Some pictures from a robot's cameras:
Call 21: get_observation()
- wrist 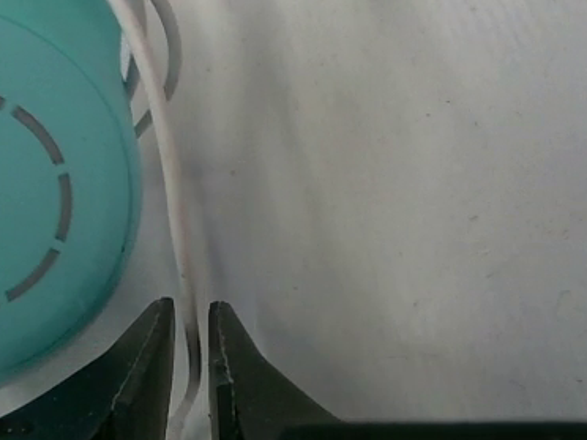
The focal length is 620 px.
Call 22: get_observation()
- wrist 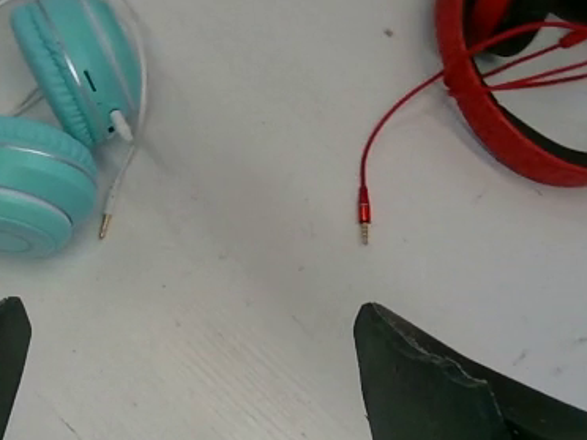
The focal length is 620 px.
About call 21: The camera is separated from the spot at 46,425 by three inches.
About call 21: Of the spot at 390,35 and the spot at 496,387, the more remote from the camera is the spot at 390,35.
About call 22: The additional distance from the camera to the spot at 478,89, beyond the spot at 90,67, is three inches.
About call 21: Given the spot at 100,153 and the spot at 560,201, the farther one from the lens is the spot at 560,201.
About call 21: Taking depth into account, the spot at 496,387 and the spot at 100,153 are four inches apart.
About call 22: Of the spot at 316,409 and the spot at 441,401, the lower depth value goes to the spot at 441,401.
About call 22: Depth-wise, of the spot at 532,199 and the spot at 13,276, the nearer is the spot at 13,276.
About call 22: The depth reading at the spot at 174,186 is fifteen inches.
